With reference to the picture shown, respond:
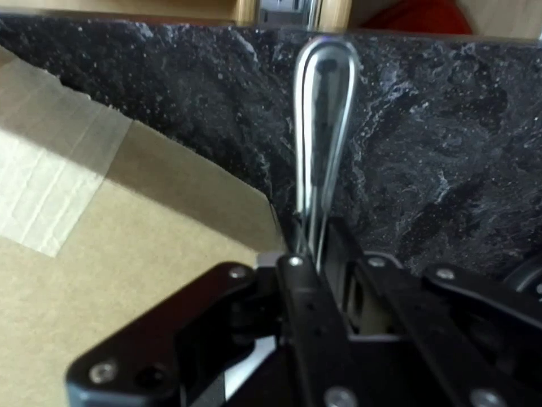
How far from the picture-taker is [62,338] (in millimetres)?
260

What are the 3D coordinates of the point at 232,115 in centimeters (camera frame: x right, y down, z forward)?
(-2.7, -6.3, 29.4)

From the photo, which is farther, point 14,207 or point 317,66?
point 14,207

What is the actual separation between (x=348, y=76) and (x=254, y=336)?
88 millimetres

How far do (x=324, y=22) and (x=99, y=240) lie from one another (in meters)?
0.262

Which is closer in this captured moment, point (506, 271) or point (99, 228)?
point (99, 228)

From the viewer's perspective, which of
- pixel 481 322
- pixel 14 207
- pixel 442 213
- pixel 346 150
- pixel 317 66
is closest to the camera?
pixel 481 322

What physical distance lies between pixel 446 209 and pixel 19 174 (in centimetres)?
32.3

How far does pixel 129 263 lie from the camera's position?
24.0 centimetres

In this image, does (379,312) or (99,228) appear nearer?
(379,312)

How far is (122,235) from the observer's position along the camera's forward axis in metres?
0.230

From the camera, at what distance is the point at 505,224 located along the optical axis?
38.3 centimetres

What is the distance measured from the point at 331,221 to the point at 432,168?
8.31 inches

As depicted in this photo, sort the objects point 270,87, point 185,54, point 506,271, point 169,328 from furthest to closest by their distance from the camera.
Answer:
point 506,271 → point 270,87 → point 185,54 → point 169,328

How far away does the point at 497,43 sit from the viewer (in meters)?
0.298

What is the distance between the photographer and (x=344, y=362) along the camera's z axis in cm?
7.8

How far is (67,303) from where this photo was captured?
24.6cm

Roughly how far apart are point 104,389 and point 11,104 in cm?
18.7

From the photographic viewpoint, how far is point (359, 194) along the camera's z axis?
34.8 cm

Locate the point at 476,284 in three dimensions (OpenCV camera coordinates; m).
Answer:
(0.057, 0.023, 0.121)

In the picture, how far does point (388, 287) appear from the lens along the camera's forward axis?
11.4 centimetres

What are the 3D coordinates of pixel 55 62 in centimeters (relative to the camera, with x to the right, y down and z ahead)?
(-13.7, -8.9, 25.3)

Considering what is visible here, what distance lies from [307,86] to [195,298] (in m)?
0.079
